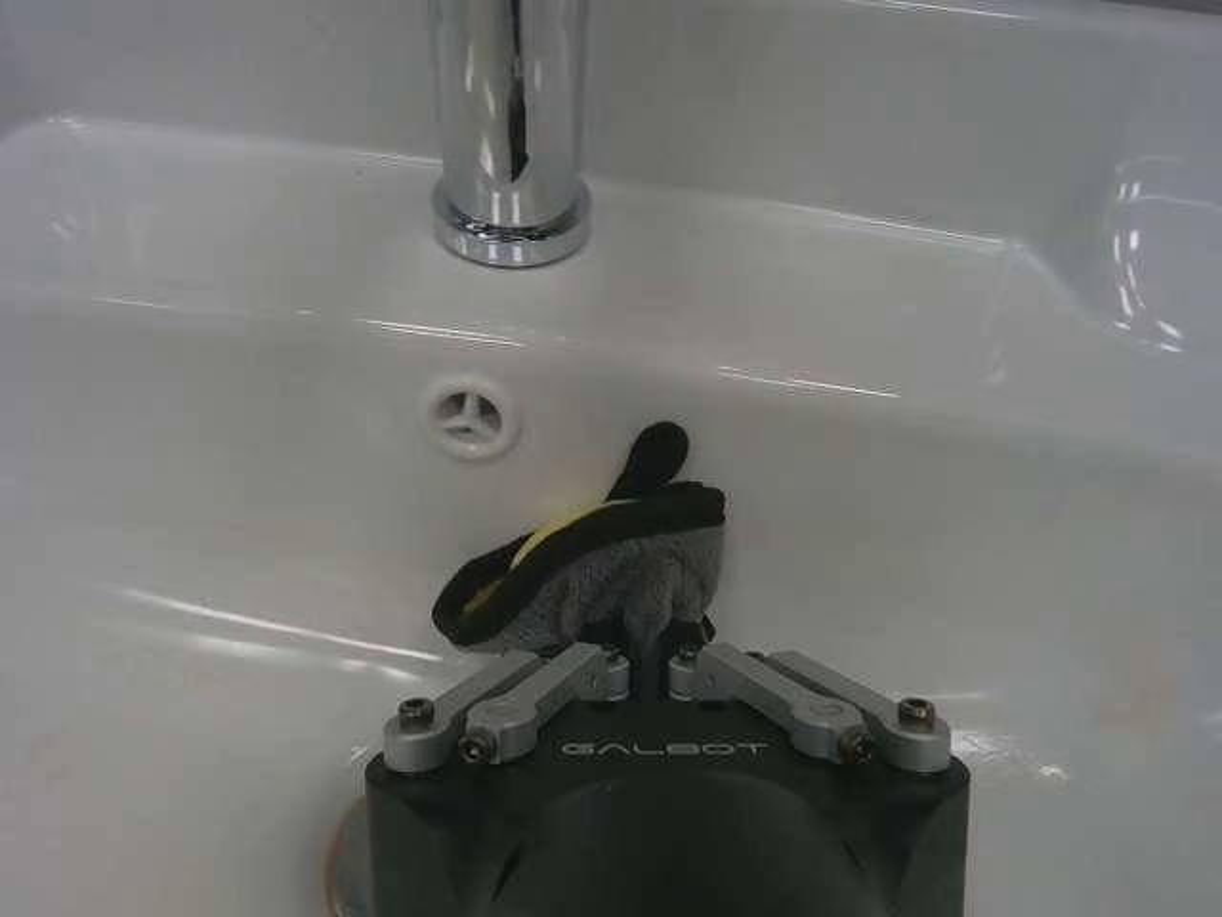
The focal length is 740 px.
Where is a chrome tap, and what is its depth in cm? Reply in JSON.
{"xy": [510, 199], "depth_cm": 21.9}
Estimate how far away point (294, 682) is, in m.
0.25
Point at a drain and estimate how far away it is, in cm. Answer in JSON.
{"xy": [468, 415], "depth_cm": 21.4}
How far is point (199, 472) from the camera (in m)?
0.23
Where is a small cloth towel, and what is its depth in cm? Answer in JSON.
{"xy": [621, 574], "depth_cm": 19.4}
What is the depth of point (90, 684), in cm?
24.3
